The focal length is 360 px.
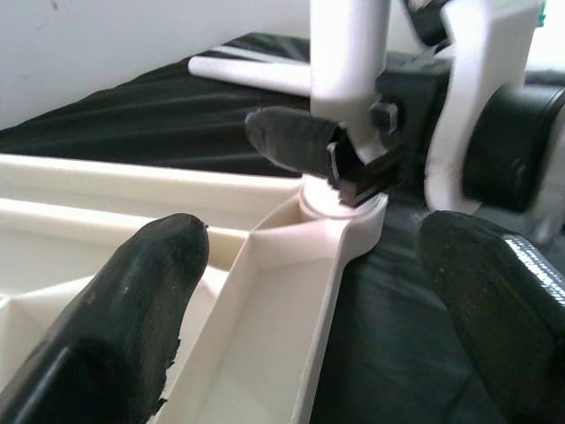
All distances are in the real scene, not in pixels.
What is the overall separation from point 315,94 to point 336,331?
0.415 feet

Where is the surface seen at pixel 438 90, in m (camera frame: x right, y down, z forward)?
(0.054, -0.042, 0.126)

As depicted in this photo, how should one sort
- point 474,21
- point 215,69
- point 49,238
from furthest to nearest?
point 215,69, point 49,238, point 474,21

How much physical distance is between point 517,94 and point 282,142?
0.335 feet

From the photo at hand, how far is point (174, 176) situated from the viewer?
0.252m

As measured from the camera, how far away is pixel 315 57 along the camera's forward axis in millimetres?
166

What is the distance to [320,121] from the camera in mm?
167

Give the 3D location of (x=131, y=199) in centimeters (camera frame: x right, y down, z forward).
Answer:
(-11.9, -0.8, 27.6)

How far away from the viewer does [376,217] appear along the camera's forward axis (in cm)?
21.2

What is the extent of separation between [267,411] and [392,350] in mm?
72

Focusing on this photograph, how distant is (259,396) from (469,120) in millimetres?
142

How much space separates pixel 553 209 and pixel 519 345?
0.313 feet

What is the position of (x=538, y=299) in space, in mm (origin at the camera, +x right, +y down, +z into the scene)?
(42, 15, 60)

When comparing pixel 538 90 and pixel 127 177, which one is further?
pixel 127 177

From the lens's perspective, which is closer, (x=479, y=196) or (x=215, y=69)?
(x=479, y=196)

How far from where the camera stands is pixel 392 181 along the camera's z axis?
0.542 feet

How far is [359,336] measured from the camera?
19.4 centimetres

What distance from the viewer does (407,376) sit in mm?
175

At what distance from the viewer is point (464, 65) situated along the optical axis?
115 millimetres

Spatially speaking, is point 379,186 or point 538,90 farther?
point 379,186

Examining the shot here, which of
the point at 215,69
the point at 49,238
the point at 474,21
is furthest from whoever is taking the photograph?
the point at 215,69

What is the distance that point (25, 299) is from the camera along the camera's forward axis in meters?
0.198

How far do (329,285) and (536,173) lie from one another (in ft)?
0.368
